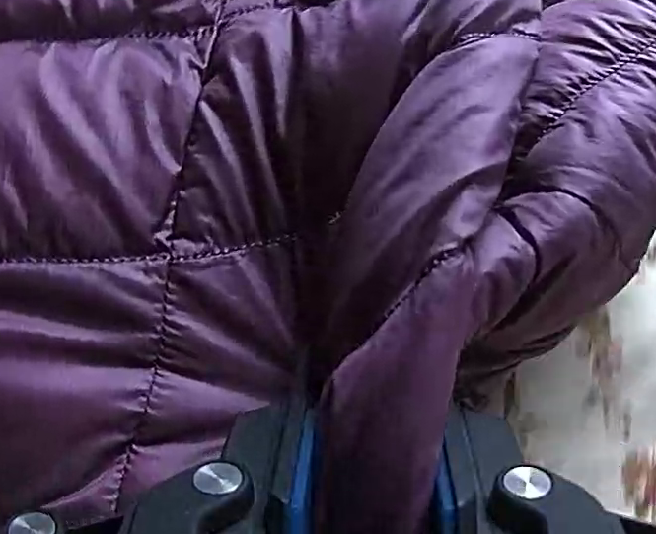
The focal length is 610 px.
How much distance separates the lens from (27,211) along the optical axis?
0.132m

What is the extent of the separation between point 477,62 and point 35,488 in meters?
0.130

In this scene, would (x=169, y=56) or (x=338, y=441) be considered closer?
(x=338, y=441)

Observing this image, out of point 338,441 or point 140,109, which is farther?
point 140,109

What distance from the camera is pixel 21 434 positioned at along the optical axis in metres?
0.115

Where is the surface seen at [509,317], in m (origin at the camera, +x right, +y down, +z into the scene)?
(0.035, 0.010, 0.113)

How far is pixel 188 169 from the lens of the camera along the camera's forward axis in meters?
0.139

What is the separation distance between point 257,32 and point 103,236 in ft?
0.214

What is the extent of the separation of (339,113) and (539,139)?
1.90 inches

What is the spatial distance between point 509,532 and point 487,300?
4.0 centimetres

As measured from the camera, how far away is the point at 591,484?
6.38 inches

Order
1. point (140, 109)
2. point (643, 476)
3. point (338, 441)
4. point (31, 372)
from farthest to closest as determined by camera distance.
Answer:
point (643, 476)
point (140, 109)
point (31, 372)
point (338, 441)

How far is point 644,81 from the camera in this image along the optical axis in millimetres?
120

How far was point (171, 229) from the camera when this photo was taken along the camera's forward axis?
136 mm

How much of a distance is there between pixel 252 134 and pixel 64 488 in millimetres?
91

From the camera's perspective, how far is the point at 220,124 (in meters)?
0.142

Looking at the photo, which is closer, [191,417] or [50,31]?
[191,417]

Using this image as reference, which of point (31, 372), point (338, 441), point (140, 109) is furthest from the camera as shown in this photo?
point (140, 109)

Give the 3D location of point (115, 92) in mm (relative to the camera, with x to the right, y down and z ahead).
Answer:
(-55, -43, 143)

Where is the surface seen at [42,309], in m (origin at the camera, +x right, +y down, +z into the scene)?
(-0.065, 0.010, 0.127)

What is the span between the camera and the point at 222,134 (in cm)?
14.2

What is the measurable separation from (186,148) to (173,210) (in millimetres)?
16

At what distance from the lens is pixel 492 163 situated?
0.104 meters
